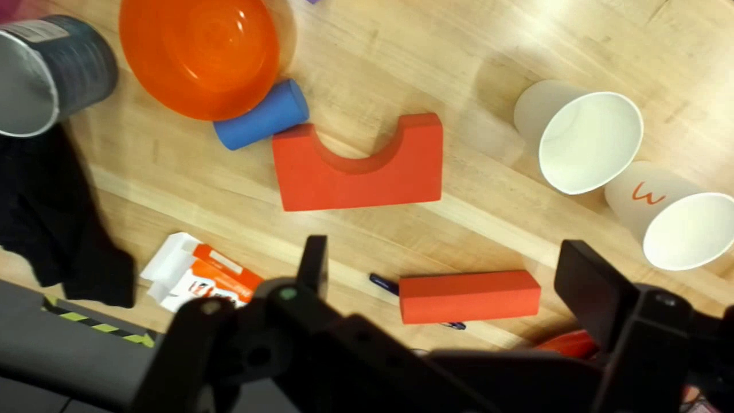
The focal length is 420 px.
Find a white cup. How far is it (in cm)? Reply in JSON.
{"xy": [668, 201], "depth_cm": 34.3}
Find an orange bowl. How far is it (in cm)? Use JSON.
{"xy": [199, 43], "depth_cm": 35.5}
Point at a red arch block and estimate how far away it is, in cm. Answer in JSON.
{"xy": [327, 181], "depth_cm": 38.5}
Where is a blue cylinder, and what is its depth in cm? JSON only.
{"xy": [278, 113], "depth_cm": 35.2}
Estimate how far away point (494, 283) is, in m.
0.459
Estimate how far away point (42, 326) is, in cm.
183.1
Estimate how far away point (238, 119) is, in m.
0.354
